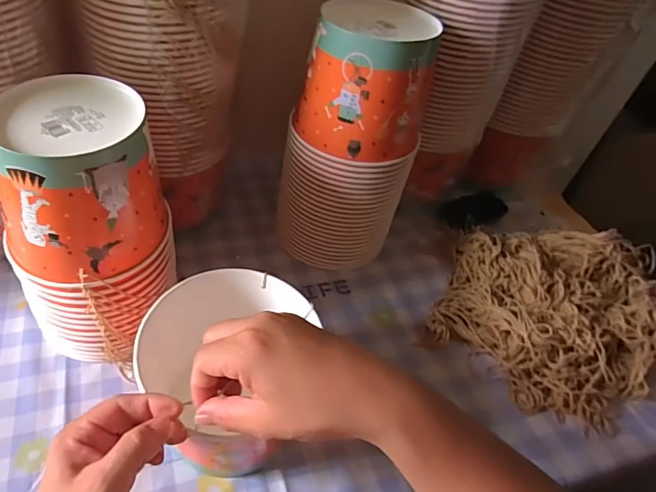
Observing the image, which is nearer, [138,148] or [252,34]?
[138,148]

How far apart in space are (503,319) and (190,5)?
49.8 centimetres

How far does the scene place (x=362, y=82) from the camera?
0.478 metres

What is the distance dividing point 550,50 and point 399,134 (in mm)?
293

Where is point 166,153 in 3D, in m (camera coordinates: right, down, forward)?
(-0.187, -0.107, 0.510)

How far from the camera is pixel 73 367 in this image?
19.45 inches

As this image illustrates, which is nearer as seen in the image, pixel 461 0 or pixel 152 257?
pixel 152 257

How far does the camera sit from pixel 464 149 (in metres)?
0.679

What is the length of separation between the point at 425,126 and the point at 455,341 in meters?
0.280

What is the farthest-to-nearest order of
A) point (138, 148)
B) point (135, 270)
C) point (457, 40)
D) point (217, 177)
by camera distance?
point (217, 177) > point (457, 40) > point (135, 270) > point (138, 148)

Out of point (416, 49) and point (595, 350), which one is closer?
point (416, 49)

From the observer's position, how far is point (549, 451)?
55.5cm

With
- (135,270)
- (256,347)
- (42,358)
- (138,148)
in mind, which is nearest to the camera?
(256,347)

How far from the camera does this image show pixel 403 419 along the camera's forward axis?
26.8 cm

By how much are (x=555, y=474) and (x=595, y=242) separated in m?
0.315

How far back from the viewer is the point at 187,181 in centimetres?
58.7

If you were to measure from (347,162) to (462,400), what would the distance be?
0.986 ft

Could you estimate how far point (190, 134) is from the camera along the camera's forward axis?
1.693ft

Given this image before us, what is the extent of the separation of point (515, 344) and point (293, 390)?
405 mm

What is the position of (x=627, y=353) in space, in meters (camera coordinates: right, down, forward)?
(0.355, 0.128, 0.631)

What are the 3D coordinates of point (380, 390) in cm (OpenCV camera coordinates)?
(2.7, 7.9, 26.9)

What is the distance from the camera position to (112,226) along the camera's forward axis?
38.5cm

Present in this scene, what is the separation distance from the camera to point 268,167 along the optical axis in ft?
2.603
